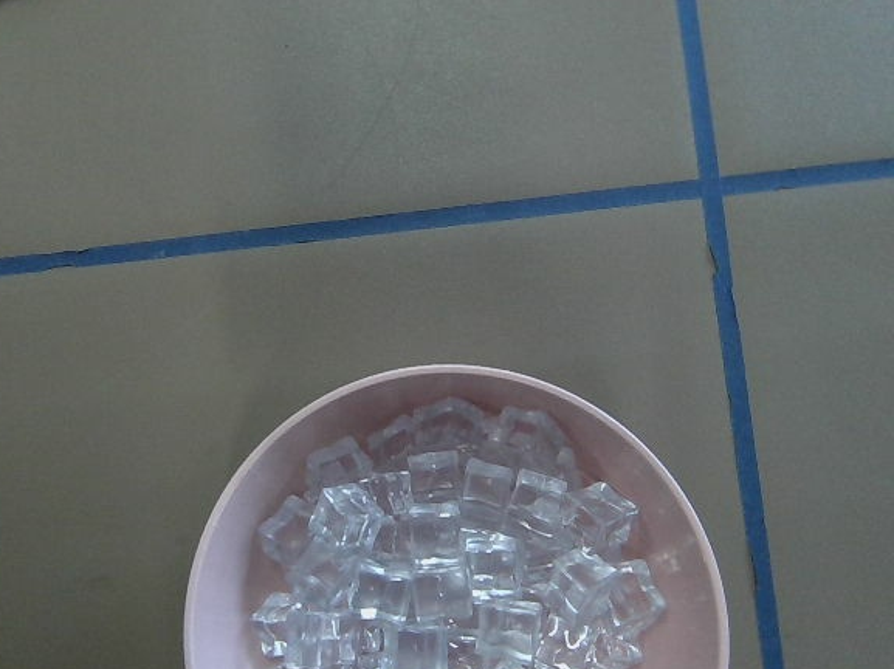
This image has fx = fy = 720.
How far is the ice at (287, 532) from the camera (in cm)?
32.1
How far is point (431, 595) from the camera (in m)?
0.308
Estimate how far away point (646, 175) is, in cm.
37.4
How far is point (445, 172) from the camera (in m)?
0.381
